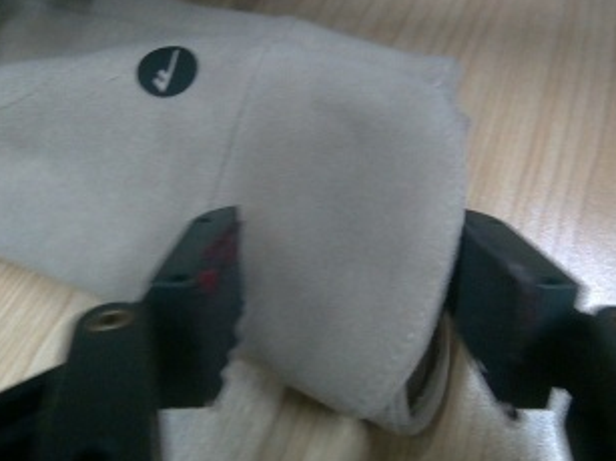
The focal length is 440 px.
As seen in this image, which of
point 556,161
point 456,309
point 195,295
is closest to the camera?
point 195,295

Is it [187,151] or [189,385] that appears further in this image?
[187,151]

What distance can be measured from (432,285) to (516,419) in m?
0.042

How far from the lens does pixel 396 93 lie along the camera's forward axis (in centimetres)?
9.0

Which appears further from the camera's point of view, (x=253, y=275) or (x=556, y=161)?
(x=556, y=161)

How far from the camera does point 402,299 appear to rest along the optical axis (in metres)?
0.080

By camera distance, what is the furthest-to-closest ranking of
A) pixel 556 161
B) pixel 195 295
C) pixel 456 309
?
pixel 556 161
pixel 456 309
pixel 195 295

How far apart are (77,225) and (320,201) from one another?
0.059 metres

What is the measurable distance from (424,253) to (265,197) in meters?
0.034

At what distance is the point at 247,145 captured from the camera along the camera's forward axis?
0.309 feet

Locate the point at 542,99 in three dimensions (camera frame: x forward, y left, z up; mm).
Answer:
(127, -69, 38)

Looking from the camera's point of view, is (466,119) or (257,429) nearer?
(257,429)

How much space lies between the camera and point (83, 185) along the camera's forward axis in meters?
0.102

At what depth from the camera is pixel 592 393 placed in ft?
0.202

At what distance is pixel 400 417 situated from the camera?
9.3cm

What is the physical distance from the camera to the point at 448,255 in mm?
81

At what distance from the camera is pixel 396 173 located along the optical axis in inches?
3.36

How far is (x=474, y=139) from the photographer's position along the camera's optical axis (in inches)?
4.87

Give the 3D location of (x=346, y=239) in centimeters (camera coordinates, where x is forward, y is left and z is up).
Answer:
(8.6, -0.7, -0.2)

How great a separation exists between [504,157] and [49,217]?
11.9 centimetres

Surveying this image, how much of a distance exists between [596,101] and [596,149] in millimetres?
17

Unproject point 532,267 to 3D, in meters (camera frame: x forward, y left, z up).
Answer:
(0.070, -0.036, -0.006)
